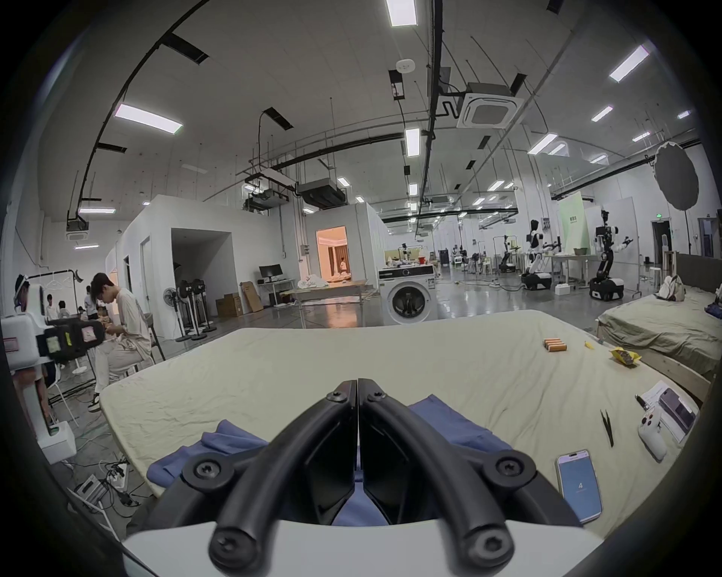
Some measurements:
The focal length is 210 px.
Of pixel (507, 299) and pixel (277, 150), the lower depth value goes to pixel (507, 299).
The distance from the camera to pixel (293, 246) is 6.98 meters.
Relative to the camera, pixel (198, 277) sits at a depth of 5.66 meters.
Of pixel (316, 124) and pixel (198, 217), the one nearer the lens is pixel (198, 217).
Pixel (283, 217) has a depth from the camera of 6.95 meters.
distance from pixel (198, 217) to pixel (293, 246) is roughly 3.37 meters
